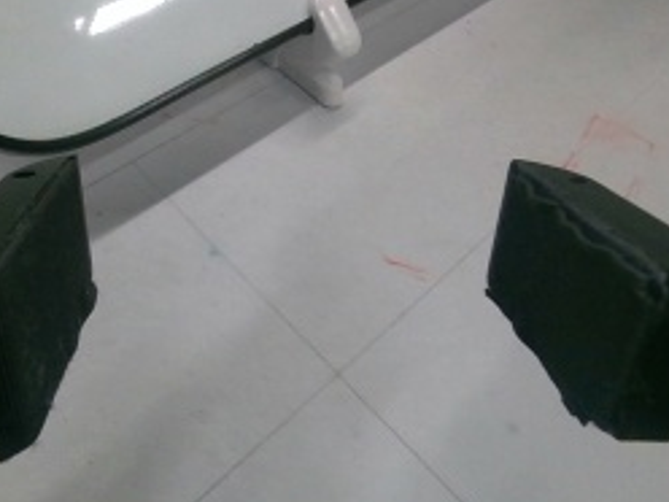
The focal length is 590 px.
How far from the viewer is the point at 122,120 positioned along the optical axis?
5.91 inches

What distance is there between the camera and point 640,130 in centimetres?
24.2

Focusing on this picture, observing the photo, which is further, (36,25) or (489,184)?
(489,184)

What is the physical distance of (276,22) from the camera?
178mm

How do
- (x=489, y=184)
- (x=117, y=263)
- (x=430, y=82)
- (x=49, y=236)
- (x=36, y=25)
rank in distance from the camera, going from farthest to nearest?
(x=430, y=82), (x=489, y=184), (x=117, y=263), (x=36, y=25), (x=49, y=236)

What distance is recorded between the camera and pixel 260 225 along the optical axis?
0.585 feet

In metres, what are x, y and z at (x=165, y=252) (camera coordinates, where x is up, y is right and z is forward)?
(0.000, -0.049, 0.166)

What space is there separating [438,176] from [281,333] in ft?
0.27

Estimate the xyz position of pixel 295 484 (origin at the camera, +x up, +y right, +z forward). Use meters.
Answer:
(-0.056, -0.010, 0.140)

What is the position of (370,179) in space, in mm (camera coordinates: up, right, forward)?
(24, 11, 199)

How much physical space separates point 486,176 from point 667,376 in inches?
5.34

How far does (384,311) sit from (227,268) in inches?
1.84

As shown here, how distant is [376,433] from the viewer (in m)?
0.15

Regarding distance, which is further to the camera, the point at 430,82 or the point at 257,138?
the point at 430,82

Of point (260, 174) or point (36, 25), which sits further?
point (260, 174)

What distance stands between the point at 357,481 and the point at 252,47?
124 mm

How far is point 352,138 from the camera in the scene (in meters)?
0.21

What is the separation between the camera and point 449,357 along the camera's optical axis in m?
0.17

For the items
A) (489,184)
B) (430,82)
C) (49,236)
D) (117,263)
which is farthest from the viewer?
(430,82)

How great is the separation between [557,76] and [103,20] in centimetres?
18.2

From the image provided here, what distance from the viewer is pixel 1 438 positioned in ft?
0.24

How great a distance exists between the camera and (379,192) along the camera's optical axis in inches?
7.71

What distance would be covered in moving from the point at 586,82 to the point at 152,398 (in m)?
0.21
